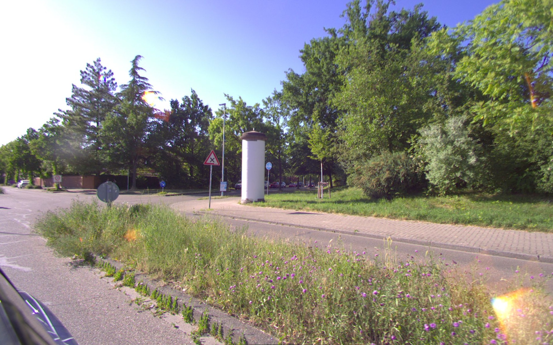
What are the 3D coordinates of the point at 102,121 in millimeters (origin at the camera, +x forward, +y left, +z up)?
(39072, 23076, 6644)

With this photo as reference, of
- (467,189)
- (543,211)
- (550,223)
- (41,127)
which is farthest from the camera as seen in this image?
(41,127)

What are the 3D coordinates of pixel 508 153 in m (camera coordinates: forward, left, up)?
(10.92, -8.97, 0.66)

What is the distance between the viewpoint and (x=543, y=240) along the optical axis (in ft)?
23.1

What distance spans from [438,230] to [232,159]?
45.3m

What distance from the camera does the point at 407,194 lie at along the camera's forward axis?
1389 cm

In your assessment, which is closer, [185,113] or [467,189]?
[467,189]

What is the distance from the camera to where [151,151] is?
126ft

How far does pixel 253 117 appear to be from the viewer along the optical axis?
29825mm

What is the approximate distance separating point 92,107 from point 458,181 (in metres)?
43.7

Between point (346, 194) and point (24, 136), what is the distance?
56.6 meters

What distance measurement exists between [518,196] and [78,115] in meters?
45.5

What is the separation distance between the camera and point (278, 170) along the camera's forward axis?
44.0 metres

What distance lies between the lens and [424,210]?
35.6ft

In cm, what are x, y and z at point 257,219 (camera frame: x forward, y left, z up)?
(1134, 59, -184)

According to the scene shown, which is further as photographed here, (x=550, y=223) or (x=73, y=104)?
(x=73, y=104)

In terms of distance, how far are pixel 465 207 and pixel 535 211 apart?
2.17 metres

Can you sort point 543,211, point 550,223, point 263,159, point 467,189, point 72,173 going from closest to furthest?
point 550,223 < point 543,211 < point 467,189 < point 263,159 < point 72,173

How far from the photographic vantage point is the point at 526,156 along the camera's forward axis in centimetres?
1052

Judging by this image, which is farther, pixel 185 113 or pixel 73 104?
pixel 185 113

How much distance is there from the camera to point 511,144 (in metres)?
10.8

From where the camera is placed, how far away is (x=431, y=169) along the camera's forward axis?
13976 mm

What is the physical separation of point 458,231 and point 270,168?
1639 centimetres
